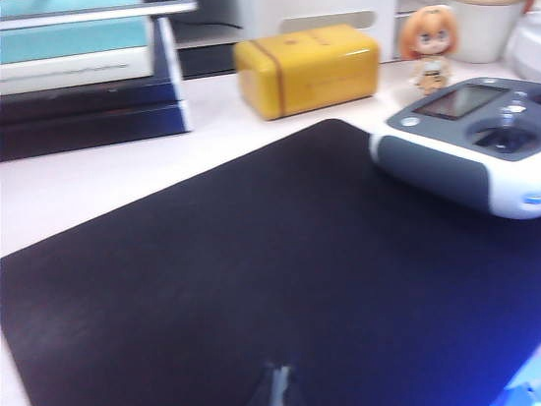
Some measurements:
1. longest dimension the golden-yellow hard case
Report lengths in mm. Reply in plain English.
154 millimeters, roughly.
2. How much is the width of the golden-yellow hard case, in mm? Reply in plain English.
Somewhere near 90 millimeters.
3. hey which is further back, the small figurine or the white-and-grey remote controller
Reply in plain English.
It would be the small figurine.
